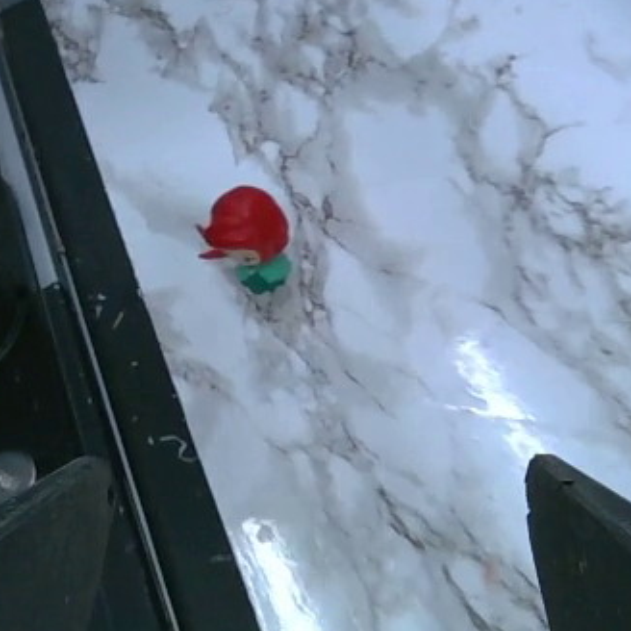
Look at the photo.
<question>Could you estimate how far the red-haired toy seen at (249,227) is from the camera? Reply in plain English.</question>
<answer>31.7 centimeters or so.</answer>
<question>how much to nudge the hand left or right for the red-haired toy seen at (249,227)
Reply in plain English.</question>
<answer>Approximately 3.3 centimeters to the left.</answer>
